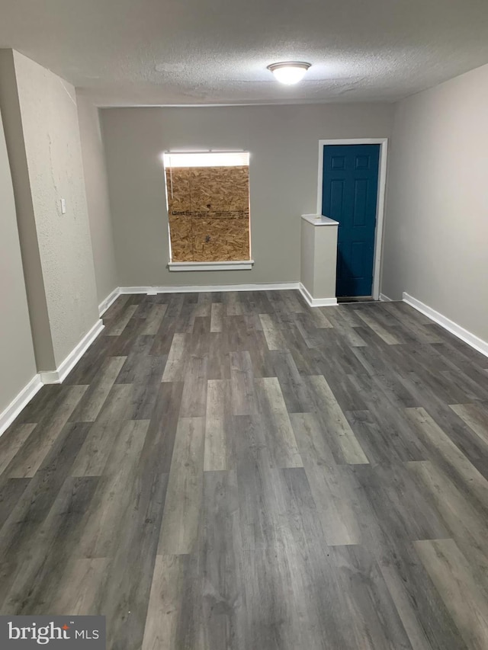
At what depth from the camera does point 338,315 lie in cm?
546

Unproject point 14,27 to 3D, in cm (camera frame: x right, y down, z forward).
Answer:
(-127, -164, 273)

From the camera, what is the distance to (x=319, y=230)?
5.57m

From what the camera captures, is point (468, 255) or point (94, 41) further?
point (468, 255)

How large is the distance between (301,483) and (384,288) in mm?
4746

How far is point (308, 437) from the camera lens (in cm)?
300

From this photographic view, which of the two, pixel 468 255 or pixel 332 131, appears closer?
pixel 468 255

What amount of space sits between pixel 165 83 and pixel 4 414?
309cm

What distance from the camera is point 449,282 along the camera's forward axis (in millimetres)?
4863

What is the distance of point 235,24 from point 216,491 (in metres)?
2.50

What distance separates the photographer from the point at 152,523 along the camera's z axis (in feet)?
7.49

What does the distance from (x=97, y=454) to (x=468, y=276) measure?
11.6 ft

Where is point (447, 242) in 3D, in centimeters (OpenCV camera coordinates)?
(201, -82, 490)

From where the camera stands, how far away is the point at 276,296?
6383mm

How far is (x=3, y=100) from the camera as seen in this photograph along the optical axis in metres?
3.28

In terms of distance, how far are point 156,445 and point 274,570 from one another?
118cm

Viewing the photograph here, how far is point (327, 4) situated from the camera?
2.42 meters

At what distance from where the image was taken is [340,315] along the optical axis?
543 centimetres

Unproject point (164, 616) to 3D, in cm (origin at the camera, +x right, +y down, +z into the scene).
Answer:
(-29, 106, 179)

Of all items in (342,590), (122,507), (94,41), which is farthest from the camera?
(94,41)

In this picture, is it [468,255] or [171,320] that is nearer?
[468,255]

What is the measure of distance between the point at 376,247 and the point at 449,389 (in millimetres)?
3562

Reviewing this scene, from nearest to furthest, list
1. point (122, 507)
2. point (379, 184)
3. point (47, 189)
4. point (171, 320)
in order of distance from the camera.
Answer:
point (122, 507) → point (47, 189) → point (171, 320) → point (379, 184)
